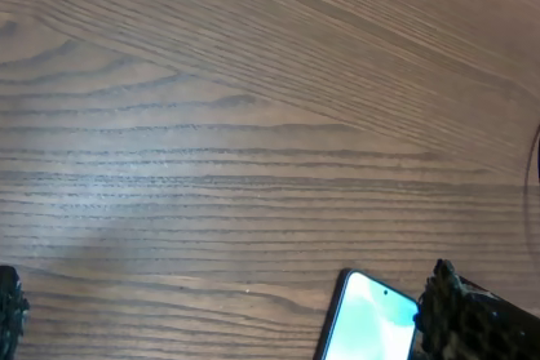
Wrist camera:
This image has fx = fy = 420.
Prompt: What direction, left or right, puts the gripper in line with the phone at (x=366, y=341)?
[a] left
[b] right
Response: [b] right

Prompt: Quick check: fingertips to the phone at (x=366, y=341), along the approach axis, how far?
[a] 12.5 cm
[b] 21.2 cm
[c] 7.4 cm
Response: [a] 12.5 cm

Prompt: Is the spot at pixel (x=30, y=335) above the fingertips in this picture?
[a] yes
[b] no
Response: [b] no

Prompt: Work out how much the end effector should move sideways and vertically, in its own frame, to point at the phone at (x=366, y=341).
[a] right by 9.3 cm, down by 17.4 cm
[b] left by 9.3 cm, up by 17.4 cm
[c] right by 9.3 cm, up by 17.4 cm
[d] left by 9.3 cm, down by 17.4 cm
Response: [a] right by 9.3 cm, down by 17.4 cm

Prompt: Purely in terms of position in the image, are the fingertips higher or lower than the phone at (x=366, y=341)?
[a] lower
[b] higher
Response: [b] higher

